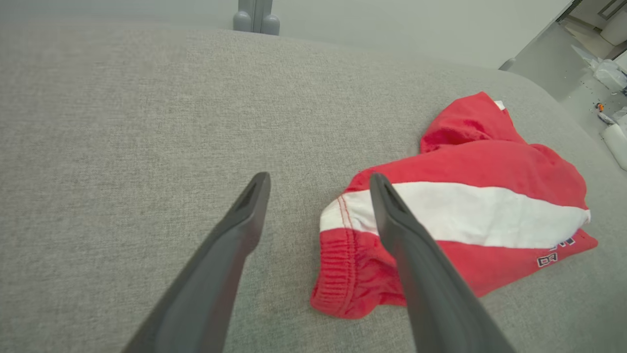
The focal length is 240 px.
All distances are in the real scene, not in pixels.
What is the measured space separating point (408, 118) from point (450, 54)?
743 mm

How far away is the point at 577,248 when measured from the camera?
0.693 feet

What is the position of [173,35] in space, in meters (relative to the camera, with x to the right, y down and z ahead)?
(-0.143, -0.144, 0.237)

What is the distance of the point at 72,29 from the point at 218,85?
0.504ft

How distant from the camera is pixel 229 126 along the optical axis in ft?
0.623

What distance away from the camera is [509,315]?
0.590ft

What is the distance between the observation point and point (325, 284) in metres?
0.119

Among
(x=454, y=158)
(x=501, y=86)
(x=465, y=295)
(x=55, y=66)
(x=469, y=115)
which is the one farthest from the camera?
(x=501, y=86)

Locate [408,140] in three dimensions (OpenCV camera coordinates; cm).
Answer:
(9.5, -3.6, 24.0)

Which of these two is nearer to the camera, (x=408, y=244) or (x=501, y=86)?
(x=408, y=244)

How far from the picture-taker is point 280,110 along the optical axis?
214mm

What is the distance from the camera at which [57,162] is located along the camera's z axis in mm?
143

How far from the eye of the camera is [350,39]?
25.63 inches

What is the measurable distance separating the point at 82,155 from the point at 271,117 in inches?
5.19

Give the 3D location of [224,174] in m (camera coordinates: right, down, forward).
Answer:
(-0.062, -0.002, 0.169)

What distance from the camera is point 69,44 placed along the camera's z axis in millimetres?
196

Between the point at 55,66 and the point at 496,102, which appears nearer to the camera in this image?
the point at 55,66

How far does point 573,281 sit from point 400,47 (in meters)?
0.695

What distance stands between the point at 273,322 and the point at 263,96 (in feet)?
0.581

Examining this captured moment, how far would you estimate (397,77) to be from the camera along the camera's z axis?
12.09 inches

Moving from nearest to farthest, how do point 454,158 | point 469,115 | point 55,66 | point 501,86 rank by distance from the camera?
1. point 454,158
2. point 55,66
3. point 469,115
4. point 501,86

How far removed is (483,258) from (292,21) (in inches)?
24.53

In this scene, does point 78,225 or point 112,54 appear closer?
point 78,225
